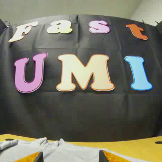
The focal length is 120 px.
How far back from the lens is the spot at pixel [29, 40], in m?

~0.872 m

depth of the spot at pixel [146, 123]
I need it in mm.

~615 mm

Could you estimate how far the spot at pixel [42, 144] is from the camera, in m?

~0.454 m

